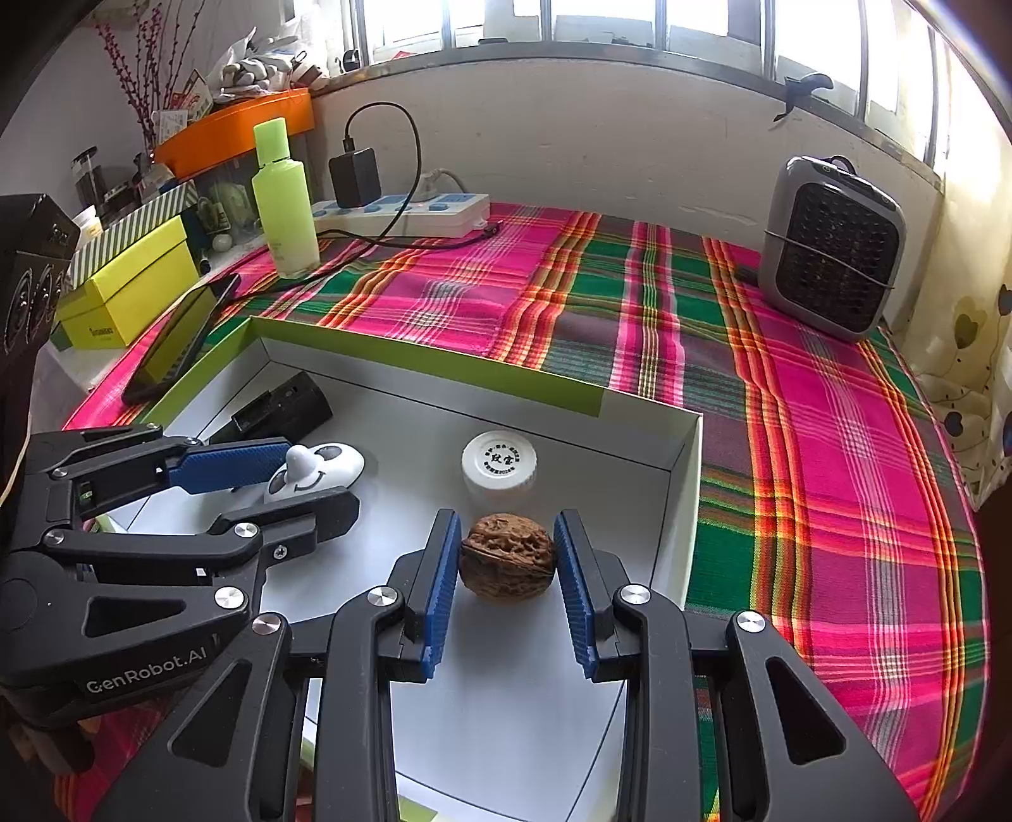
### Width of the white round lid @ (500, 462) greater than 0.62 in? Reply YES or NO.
YES

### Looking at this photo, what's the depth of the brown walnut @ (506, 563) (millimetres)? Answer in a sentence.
Seen from the camera, the brown walnut @ (506, 563) lies at a depth of 106 mm.

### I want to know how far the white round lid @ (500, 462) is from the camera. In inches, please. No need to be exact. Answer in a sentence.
Measured from the camera, the white round lid @ (500, 462) is 5 in away.

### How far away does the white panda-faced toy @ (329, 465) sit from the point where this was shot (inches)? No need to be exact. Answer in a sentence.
The white panda-faced toy @ (329, 465) appears at a camera distance of 5 in.

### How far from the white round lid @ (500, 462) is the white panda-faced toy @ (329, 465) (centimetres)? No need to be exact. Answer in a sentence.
The vector from the white panda-faced toy @ (329, 465) to the white round lid @ (500, 462) has a length of 6 cm.

